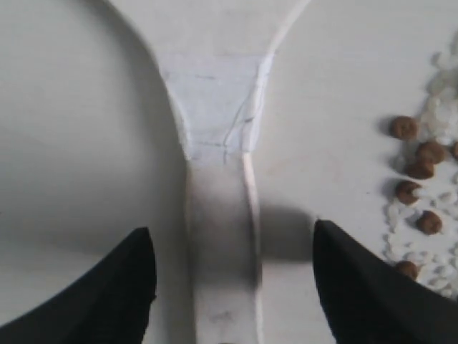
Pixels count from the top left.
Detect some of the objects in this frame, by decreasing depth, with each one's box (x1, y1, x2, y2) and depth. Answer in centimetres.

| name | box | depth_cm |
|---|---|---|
| white rice grain | [428, 278, 449, 290] | 12.6 |
| white rice grain | [437, 265, 455, 278] | 12.4 |
| white rice grain | [432, 254, 447, 264] | 12.4 |
| brown bead | [416, 211, 442, 235] | 11.9 |
| white rice grain | [439, 191, 458, 204] | 11.8 |
| brown bead | [395, 180, 422, 205] | 11.7 |
| brown bead | [416, 141, 446, 164] | 11.3 |
| brown bead | [450, 142, 458, 160] | 11.3 |
| brown bead | [404, 159, 434, 180] | 11.2 |
| brown bead | [390, 116, 419, 140] | 11.2 |

